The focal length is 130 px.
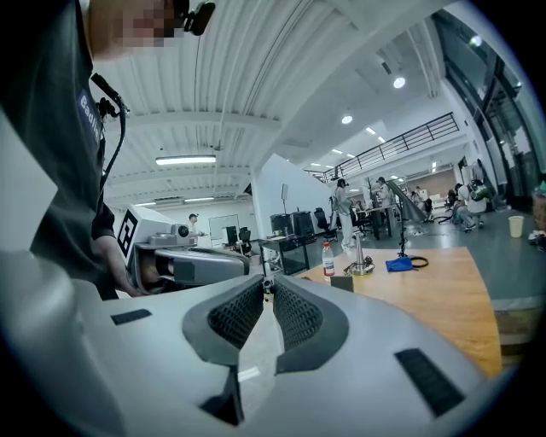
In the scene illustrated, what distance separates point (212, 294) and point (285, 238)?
2129 millimetres

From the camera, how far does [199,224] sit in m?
4.58

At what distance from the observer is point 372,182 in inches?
128.02

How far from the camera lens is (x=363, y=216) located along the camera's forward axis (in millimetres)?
3604

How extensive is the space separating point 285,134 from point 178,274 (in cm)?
252.8

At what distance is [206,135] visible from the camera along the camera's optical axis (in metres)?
2.02

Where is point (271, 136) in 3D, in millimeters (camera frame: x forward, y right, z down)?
(2243, 2, -1543)

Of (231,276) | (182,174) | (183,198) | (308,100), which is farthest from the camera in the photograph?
(183,198)

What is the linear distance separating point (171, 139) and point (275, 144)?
1.99 m

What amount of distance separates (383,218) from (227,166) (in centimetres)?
510.5

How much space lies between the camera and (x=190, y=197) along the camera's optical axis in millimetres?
4444

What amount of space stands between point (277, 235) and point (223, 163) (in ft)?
7.79

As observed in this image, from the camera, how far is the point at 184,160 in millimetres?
2101

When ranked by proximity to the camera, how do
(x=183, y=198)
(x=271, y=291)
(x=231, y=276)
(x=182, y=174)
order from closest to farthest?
1. (x=271, y=291)
2. (x=231, y=276)
3. (x=182, y=174)
4. (x=183, y=198)

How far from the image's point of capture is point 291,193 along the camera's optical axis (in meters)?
4.19

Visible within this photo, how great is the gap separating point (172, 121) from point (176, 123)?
0.06 meters

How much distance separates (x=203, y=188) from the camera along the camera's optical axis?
464.1 centimetres

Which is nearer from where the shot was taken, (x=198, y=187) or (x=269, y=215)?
(x=269, y=215)

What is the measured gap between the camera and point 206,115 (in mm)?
1486

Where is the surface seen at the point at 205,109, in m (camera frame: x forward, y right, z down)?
(1.451, -0.977, -1.574)

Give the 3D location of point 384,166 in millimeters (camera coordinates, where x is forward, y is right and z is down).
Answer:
(4051, 4556, -2012)

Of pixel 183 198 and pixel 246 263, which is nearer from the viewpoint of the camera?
pixel 246 263

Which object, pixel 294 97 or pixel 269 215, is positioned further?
pixel 269 215
